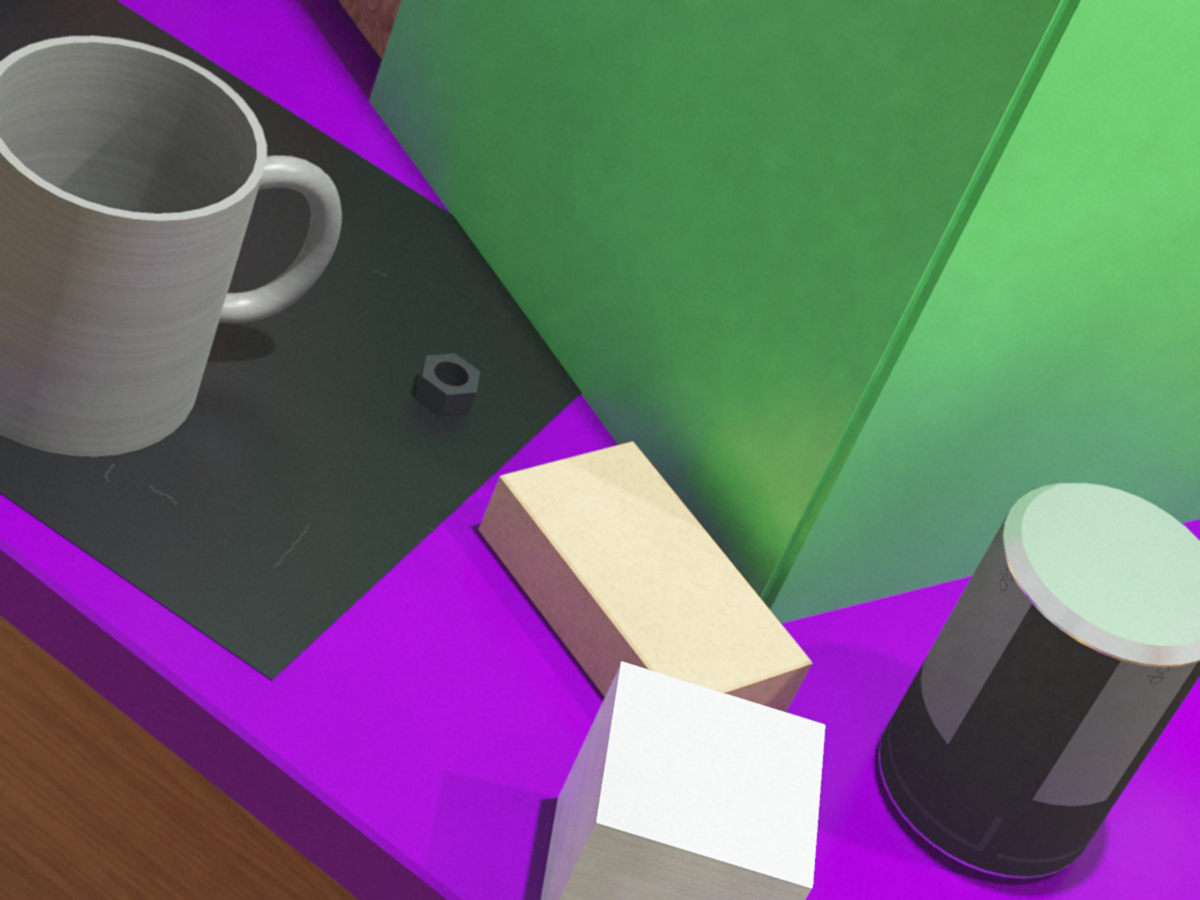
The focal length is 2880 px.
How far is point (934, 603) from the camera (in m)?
0.99
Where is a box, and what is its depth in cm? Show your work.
Location: (637, 578)
Edge pixels: (571, 652), (710, 539)
Apparent span = √((710 − 571)² + (652 − 539)²) = 179 px
Real span ≈ 6.1 cm
Depth = focal length × real span ÷ apparent span = 2880 × 6.1 ÷ 179 = 98.1 cm
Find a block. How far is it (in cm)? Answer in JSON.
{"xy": [687, 799], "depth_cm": 80.4}
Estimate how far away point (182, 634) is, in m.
0.88
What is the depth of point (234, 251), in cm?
89.4
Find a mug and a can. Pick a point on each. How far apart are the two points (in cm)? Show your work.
Mug: pixel (121, 276), depth ≈ 86.5 cm
Can: pixel (1048, 680), depth ≈ 85.0 cm
Offset across the image ≈ 30.1 cm
Depth offset = 86.5 − 85.0 = 1.5 cm
Distance = √(offset across the image² + depth offset²) = √(30.1² + 1.5²) = 30.1 cm
